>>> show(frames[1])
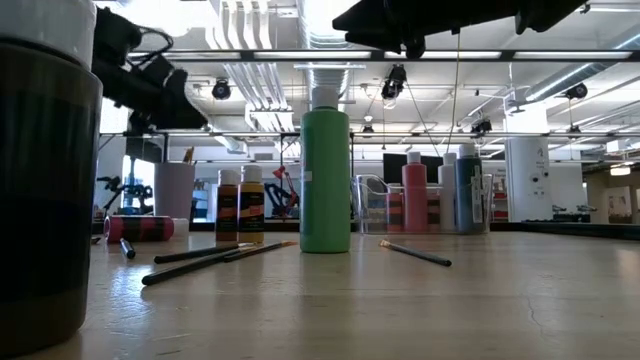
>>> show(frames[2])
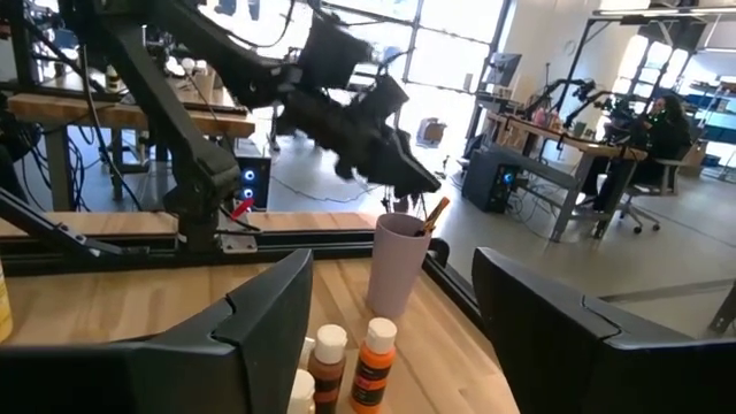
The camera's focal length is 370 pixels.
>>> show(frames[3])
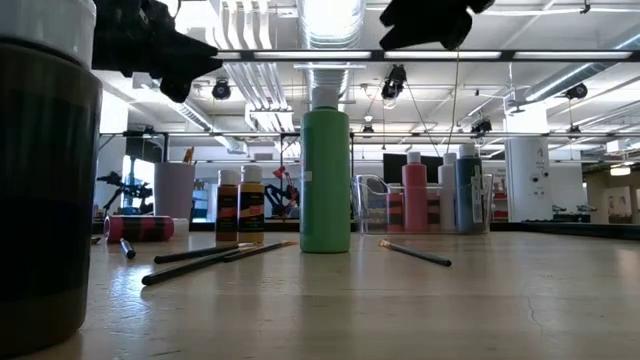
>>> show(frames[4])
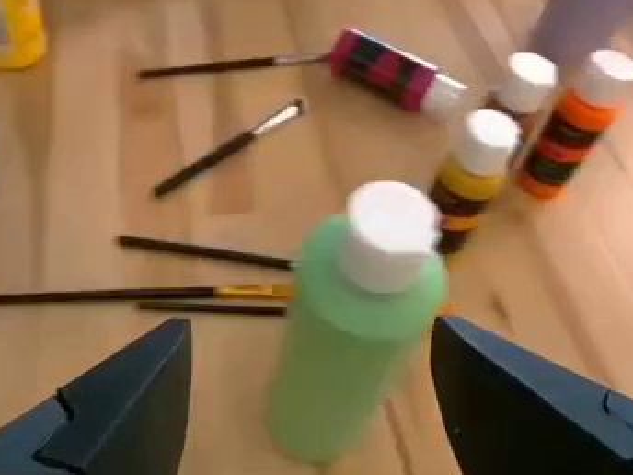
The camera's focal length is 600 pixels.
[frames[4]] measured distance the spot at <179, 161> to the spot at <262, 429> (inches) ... 7.4
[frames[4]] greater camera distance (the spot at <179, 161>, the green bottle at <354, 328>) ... spot at <179, 161>
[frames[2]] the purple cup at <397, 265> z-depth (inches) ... 19.5
